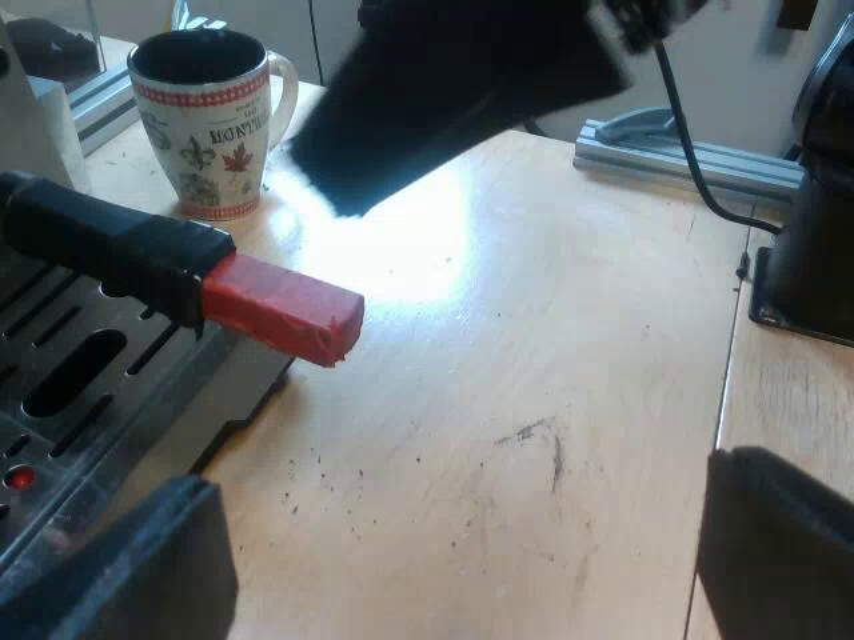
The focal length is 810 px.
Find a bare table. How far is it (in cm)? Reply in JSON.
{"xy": [534, 400], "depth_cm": 42.5}
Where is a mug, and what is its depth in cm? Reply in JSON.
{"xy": [207, 120], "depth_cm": 47.4}
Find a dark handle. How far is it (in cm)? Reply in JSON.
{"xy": [100, 240], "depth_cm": 25.0}
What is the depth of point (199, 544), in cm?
10.6
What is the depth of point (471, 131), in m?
0.191
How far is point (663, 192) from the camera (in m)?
0.592
